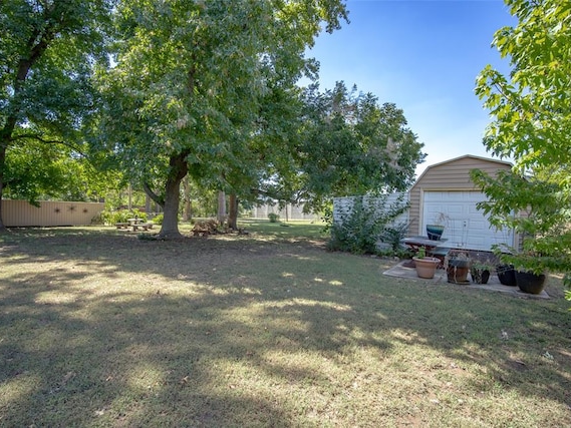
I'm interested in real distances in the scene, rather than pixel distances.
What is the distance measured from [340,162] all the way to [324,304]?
8768mm

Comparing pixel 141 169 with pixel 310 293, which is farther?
pixel 141 169

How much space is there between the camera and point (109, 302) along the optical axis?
3942 mm

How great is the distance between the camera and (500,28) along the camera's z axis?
2.72 metres

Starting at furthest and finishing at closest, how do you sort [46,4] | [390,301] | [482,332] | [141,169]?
[46,4] > [141,169] > [390,301] > [482,332]

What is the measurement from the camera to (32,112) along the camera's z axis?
947 cm

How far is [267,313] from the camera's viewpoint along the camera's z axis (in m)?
3.79

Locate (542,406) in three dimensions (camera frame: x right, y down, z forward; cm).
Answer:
(184, 138, 222)

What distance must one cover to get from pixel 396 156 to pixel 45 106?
12987 mm

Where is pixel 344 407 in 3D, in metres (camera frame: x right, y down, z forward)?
(0.41, 1.34, 2.10)

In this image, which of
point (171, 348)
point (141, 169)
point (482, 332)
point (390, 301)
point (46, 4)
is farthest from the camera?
point (46, 4)

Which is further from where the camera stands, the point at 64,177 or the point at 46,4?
the point at 64,177

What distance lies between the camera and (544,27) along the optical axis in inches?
93.3

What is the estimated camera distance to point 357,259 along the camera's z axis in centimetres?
825

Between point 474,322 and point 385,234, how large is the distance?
18.5 ft

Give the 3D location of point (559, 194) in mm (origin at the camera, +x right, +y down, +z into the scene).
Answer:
(2361, -164, 2681)

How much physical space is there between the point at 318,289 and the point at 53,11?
1324cm

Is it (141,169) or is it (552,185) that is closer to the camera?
(552,185)

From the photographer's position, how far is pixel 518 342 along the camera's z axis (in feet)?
10.9

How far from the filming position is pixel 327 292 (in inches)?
192

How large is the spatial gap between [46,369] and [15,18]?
42.3ft

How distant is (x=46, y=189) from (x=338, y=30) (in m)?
14.7

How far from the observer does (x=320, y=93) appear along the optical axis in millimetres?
12813
